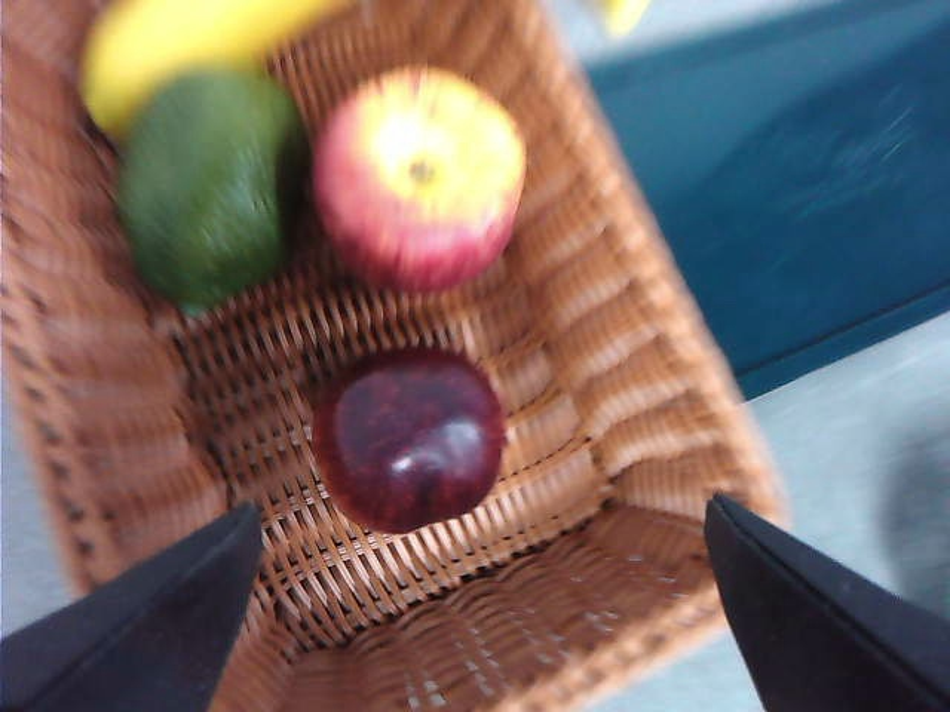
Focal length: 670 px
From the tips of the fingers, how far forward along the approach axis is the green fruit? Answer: about 0.108 metres
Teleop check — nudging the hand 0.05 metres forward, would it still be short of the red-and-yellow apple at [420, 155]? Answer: yes
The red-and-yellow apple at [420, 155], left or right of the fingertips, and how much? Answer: left by 0.021 metres
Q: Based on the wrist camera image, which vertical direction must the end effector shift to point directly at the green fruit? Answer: up
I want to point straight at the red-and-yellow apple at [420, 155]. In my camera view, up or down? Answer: up
